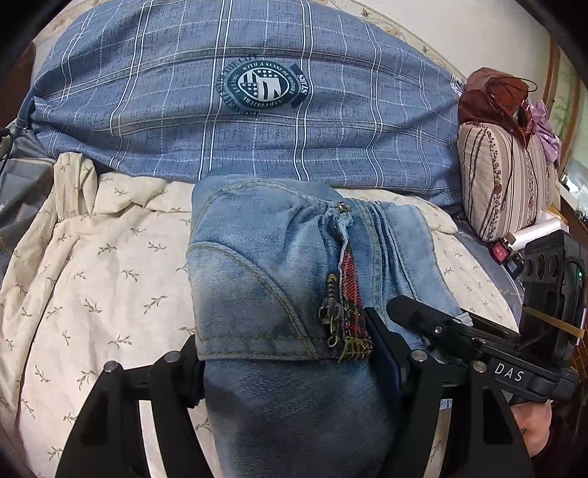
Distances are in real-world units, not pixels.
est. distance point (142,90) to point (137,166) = 13.4 centimeters
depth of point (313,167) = 37.0 centimeters
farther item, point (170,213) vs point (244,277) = Point (170,213)
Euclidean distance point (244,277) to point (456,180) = 65.6 centimeters
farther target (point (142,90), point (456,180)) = Point (456,180)
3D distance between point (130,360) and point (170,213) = 19.8 centimeters
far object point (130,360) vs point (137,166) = Point (137,166)
